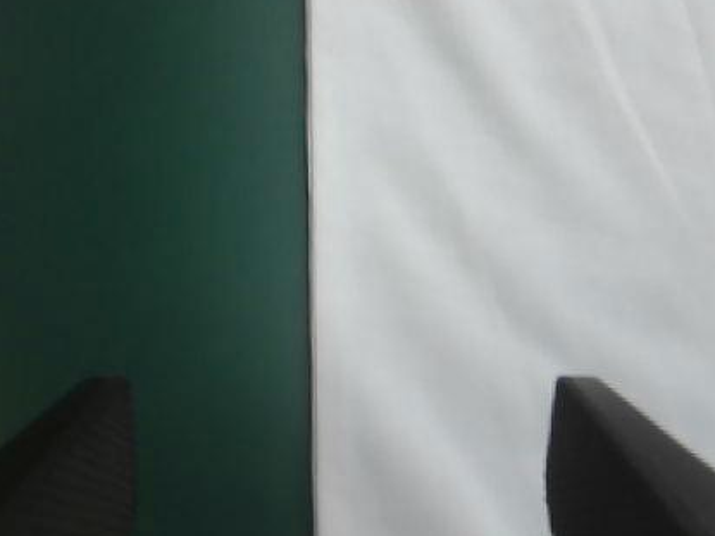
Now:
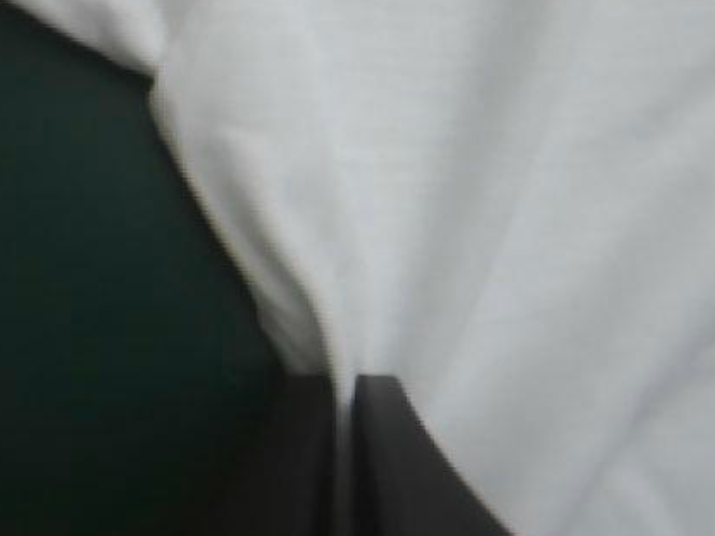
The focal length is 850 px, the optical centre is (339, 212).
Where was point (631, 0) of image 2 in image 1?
out of view
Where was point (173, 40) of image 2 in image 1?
out of view
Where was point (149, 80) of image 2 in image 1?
out of view
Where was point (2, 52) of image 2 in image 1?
out of view
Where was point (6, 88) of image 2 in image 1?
out of view
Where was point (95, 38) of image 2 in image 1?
out of view
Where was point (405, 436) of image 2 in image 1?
on the gripper
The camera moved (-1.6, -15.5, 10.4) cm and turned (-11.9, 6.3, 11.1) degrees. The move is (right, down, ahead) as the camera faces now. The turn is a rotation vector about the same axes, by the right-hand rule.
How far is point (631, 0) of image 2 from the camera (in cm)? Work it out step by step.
In image 1: out of view, so can't triangulate
Depth by eye ≈ 14.2 cm
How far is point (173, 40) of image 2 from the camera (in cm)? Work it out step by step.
In image 1: out of view, so can't triangulate
Depth by eye ≈ 12.3 cm
